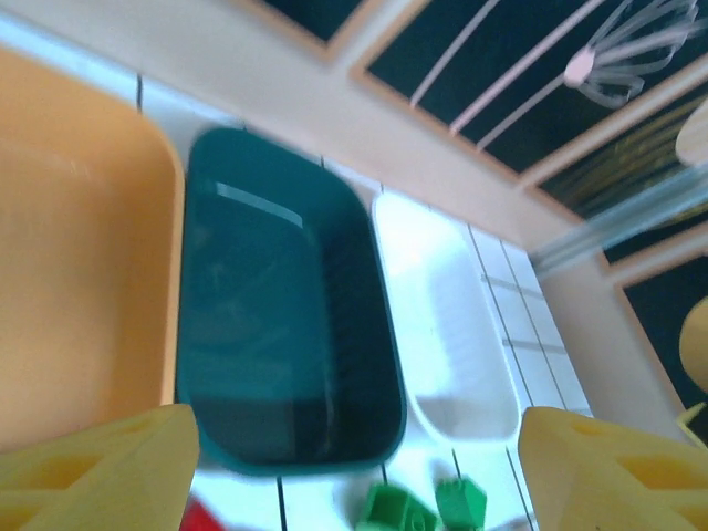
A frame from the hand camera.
In terms of the image's left and right, which way does the orange tub near (x=92, y=181) go to reach the teal tub near (x=289, y=371)?
right
camera frame: the location of the orange tub near (x=92, y=181) relative to the white tub near (x=462, y=401), as left/right, up/down, forward/back distances? (Unit: centimeters)
28.4 left, 19.3 up, 16.3 back
Relative to where the orange tub near (x=92, y=181) is in the frame, is the teal tub near (x=289, y=371) up or down?
down
